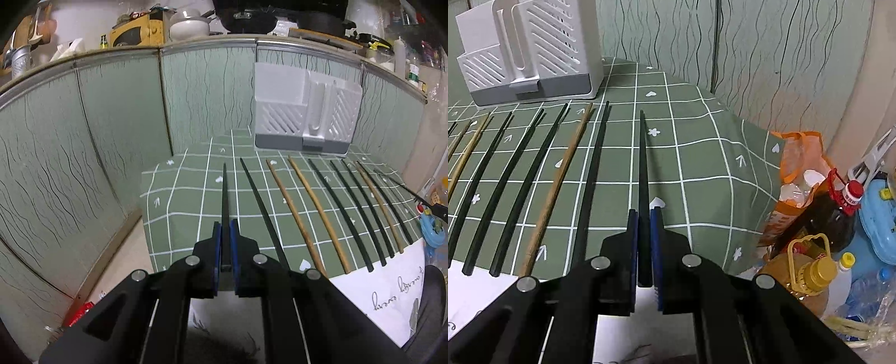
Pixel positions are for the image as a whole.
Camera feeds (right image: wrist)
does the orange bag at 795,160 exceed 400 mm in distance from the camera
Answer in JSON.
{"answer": true}
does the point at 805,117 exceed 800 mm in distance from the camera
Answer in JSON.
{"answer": false}
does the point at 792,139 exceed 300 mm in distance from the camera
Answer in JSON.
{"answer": true}
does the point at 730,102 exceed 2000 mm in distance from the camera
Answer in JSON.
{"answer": false}
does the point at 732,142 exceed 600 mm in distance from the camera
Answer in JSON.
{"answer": false}
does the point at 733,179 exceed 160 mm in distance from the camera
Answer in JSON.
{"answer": true}
